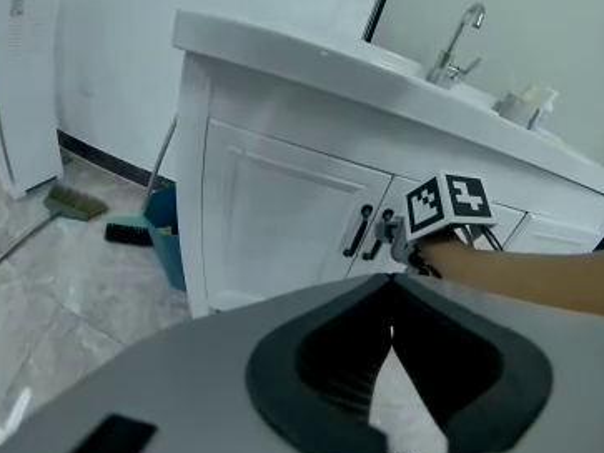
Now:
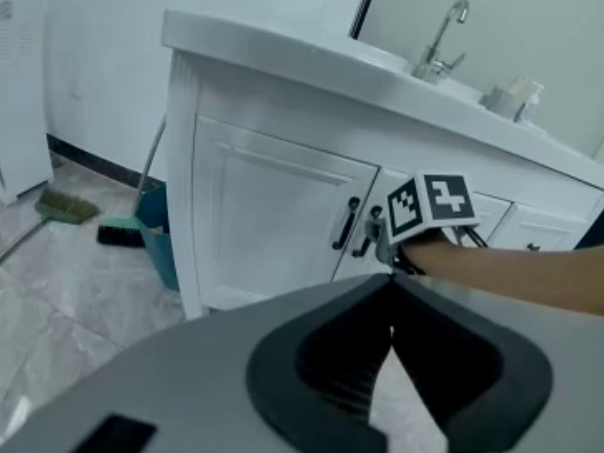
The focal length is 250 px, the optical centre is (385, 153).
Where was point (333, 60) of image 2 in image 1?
[346, 64]
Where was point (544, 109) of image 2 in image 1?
[558, 115]
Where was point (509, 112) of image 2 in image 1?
[523, 119]
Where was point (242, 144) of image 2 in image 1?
[253, 147]
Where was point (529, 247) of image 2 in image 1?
[543, 252]
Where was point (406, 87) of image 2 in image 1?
[420, 92]
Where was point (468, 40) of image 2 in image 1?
[483, 45]
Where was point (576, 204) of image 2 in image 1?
[589, 214]
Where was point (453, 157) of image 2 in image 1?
[466, 164]
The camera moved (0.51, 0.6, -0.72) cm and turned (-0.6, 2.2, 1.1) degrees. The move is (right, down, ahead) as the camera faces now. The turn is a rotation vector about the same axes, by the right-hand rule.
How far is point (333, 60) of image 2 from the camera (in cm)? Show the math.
In image 1: (346, 64)
Lens distortion: small
Without the rotation = (346, 64) rotated by (0.6, -2.2, -1.1) degrees = (334, 61)
Shift in x = 334 - 333 = 1 px, too small to triangulate
Depth ≈ 28.9 cm
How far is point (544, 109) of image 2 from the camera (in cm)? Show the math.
In image 1: (558, 115)
Lens distortion: too large to triangulate
Depth ≈ 109.3 cm
